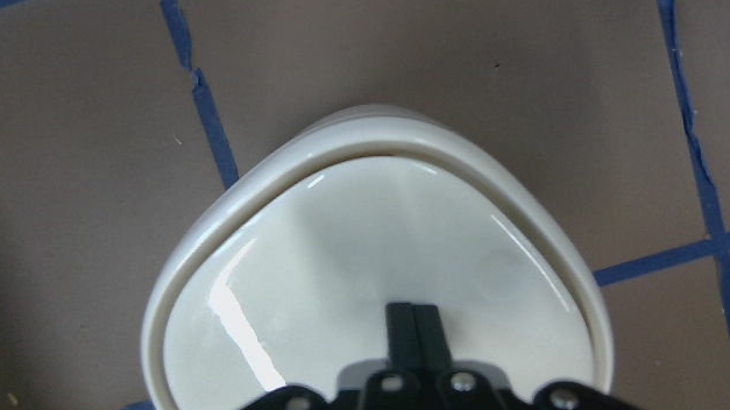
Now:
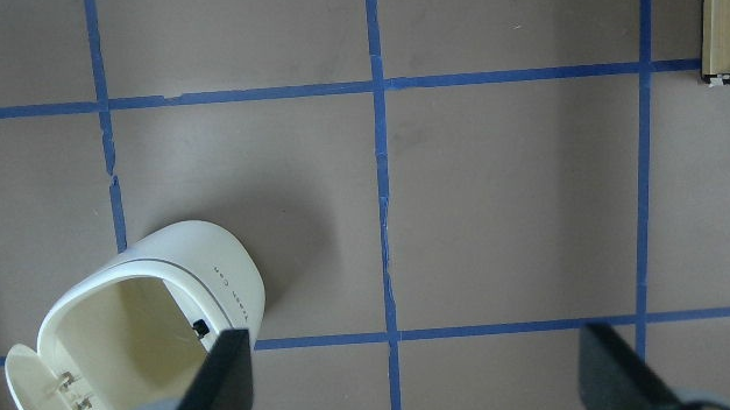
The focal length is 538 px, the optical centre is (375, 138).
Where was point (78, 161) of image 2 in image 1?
[130, 58]
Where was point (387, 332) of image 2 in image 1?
[709, 238]
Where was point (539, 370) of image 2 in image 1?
out of view
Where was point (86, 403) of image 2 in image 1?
out of view
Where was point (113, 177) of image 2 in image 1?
[195, 73]
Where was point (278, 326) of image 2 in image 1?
hidden
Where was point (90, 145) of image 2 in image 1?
[144, 24]
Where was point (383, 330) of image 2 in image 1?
[703, 236]
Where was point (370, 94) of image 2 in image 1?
out of view
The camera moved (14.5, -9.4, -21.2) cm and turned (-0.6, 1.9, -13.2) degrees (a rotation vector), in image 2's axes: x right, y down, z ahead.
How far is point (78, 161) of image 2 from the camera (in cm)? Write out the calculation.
Match in image 1: (130, 58)
Lens distortion: small
Corrected for the turn = (130, 58) rotated by (0.6, -1.9, 13.2) degrees = (134, -6)
Parallax in y = -6 - 161 = -167 px
Pixels from centre = -6 - 138 = -144 px
Depth = (focal length × move down - pixels from centre × move ahead) / parallax = (538 × (-9.4) - (-144) × (-21.2)) / (-167) = (-5057.2 - 3052.8) / (-167) = -8110 / (-167) = 48.6 cm
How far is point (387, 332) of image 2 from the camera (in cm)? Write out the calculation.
Match in image 1: (709, 238)
Lens distortion: small
Corrected for the turn = (709, 238) rotated by (0.6, -1.9, 13.2) degrees = (654, 300)
Parallax in x = 654 - 387 = 267 px
Pixels from centre = 654 - 375 = 279 px
Depth = (focal length × move right - pixels from centre × move ahead) / parallax = (538 × 14.5 - 279 × (-21.2)) / 267 = (7801 - (-5914.8)) / 267 = 13715.8 / 267 = 51.4 cm
